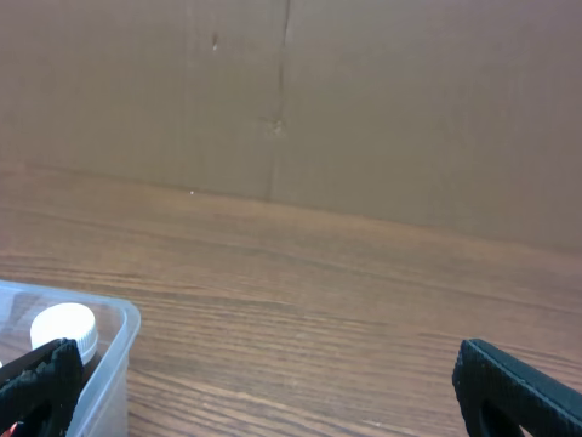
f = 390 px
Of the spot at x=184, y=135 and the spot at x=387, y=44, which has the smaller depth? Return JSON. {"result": "spot at x=387, y=44"}
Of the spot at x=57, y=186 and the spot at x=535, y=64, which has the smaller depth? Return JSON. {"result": "spot at x=535, y=64"}
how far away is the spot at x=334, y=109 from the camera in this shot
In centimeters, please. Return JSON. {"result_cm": 58.1}
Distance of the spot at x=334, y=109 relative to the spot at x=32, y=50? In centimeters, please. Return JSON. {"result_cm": 48.8}
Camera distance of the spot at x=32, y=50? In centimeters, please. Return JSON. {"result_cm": 59.3}
